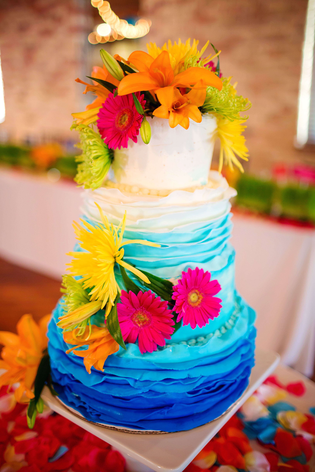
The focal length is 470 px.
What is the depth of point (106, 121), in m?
0.685
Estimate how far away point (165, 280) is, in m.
0.690
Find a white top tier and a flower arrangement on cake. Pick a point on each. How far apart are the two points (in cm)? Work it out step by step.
White top tier: at (167, 156), depth ~ 71.7 cm
Flower arrangement on cake: at (157, 97), depth ~ 63.2 cm
Gap across the image ~ 6.7 cm
Depth gap = 71.7 - 63.2 = 8.5 cm
Distance = sqrt(gap across the image**2 + depth gap**2) = sqrt(6.7**2 + 8.5**2) = 10.8 cm
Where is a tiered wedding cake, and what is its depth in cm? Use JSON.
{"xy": [181, 256], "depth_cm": 70.8}
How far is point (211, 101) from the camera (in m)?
0.664
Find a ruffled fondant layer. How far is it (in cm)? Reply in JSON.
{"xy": [158, 380], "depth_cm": 68.6}
